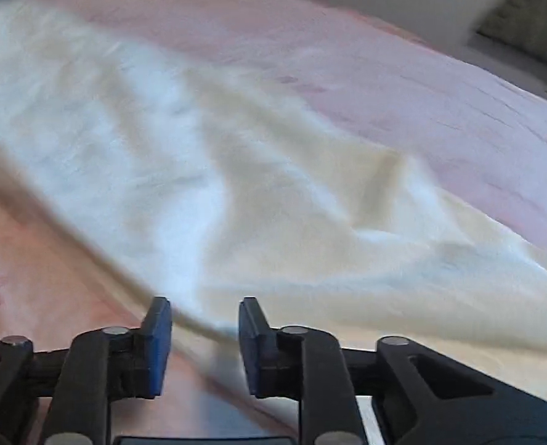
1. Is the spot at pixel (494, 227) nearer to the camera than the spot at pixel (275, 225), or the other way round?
The spot at pixel (275, 225)
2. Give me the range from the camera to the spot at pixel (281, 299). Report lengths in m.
0.181 m
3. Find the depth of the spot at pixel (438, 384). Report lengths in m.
0.082 m
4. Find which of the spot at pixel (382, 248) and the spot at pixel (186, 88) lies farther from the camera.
The spot at pixel (186, 88)
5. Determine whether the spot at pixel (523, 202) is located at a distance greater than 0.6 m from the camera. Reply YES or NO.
NO
